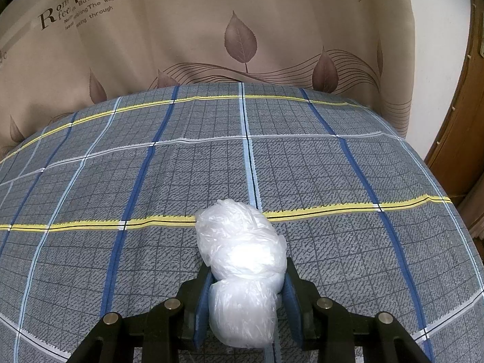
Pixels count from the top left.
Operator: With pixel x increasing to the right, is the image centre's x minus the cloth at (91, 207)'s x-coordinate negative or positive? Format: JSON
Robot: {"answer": "positive"}
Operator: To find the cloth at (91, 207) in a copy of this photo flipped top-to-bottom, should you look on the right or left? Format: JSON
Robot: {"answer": "left"}
